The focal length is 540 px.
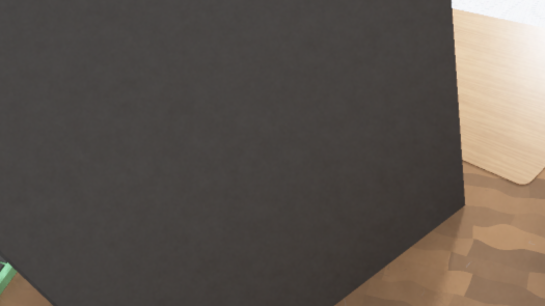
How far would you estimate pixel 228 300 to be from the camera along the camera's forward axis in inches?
15.57

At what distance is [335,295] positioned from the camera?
18.55 inches

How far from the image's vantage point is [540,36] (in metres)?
0.65

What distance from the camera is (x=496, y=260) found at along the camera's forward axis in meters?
0.47

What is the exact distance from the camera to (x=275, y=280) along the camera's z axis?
41.5cm

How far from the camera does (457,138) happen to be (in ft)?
1.50
